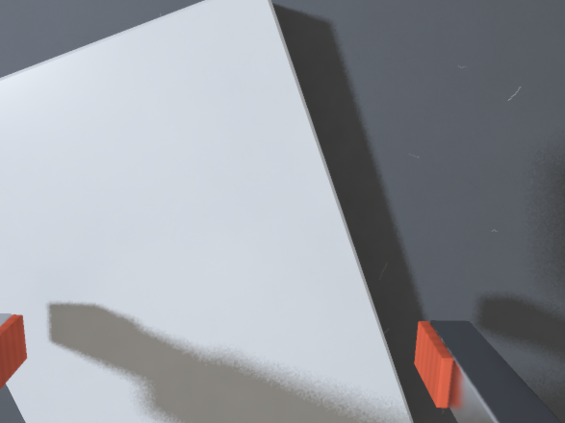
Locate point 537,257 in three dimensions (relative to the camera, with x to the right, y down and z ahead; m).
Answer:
(0.081, 0.015, 0.165)

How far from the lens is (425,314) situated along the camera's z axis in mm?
168

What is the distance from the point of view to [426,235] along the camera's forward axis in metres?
0.16

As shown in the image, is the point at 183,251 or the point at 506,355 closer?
the point at 183,251

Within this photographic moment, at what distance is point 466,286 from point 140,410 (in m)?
0.11

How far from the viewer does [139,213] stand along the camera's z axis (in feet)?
0.42

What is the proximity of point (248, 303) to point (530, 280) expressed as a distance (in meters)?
0.09

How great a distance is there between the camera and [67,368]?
137 mm

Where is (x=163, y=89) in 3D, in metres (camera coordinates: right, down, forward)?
(-0.029, -0.030, 0.122)

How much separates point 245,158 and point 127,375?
68 millimetres

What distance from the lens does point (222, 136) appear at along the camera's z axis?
0.12m

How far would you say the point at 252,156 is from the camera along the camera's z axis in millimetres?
126

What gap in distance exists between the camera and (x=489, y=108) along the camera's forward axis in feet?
0.51

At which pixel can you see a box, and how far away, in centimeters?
(166,248), 13.1 centimeters

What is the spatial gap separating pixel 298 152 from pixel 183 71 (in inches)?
1.35

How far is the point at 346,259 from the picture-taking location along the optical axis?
13.3 centimetres
